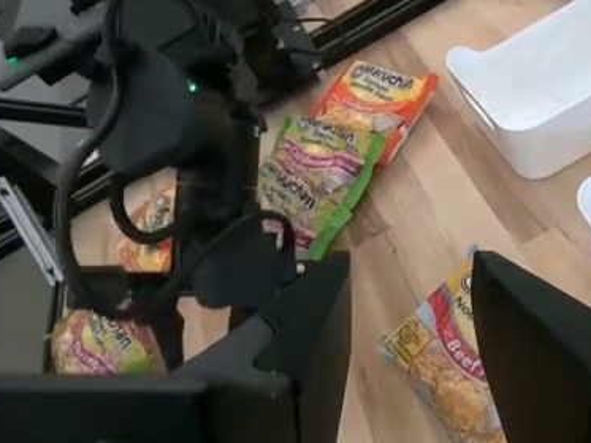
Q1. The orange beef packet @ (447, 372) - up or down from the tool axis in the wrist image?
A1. down

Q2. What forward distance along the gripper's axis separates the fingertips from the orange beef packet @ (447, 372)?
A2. about 197mm

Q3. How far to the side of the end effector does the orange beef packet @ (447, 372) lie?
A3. right by 48mm

